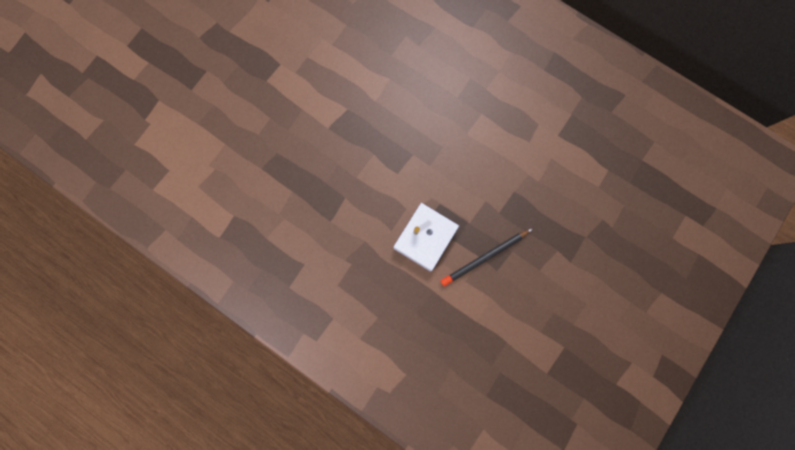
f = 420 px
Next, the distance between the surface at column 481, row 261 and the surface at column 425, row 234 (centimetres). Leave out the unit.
7.5
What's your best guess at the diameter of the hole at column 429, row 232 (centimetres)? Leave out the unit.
0.8
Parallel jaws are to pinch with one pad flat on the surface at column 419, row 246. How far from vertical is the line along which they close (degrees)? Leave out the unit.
0
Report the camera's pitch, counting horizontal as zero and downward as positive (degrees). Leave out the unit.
81
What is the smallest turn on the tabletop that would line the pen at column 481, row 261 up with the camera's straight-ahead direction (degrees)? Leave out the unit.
56
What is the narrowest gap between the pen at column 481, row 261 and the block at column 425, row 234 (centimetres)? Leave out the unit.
1.6
